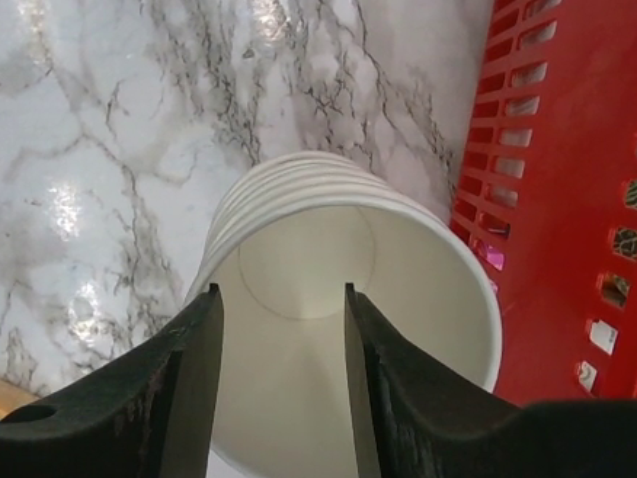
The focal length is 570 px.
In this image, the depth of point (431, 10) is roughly 348 mm.
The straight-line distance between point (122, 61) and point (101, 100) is 26 mm.
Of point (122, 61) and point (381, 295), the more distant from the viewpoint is point (122, 61).
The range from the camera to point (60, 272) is 351 mm.
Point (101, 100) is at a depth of 333 mm.
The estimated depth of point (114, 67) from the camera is 330 mm.
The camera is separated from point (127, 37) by 327 mm.
